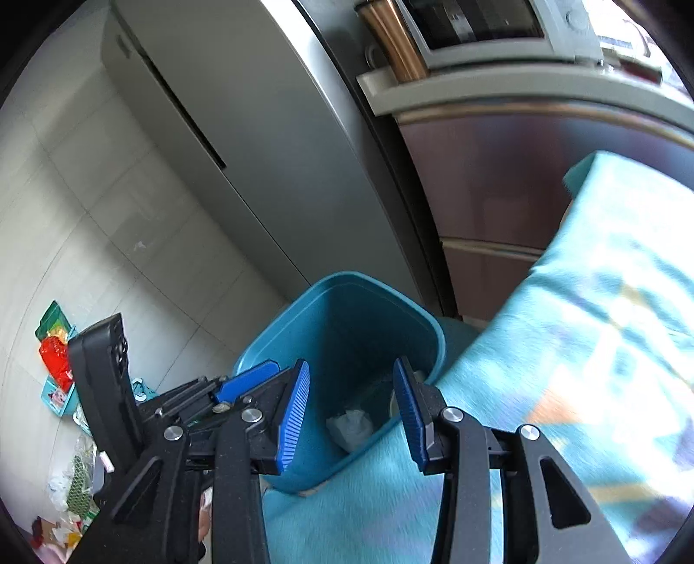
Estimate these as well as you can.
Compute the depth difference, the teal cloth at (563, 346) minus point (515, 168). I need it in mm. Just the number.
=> -257
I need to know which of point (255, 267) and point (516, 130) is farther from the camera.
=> point (255, 267)
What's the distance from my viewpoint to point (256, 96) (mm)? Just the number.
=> 402
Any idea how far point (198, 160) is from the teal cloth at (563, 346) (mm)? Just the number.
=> 1020
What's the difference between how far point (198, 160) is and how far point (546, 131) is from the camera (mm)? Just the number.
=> 458
